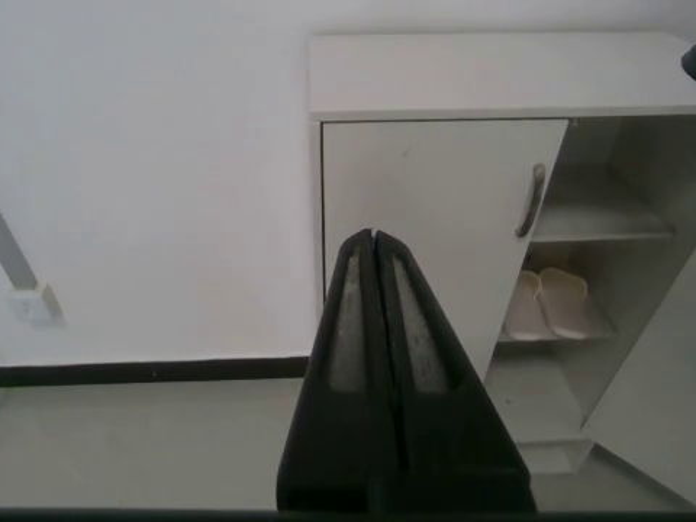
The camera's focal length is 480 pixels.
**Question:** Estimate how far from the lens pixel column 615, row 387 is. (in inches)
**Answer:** 28.7 in.

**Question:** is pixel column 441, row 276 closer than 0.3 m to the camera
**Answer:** No.

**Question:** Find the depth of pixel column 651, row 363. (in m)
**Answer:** 0.674 m.

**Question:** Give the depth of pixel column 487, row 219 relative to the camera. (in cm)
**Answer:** 50.3 cm.

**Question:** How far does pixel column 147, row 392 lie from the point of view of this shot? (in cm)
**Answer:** 101.1 cm.

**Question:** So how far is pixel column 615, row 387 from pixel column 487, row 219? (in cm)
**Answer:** 42.0 cm.

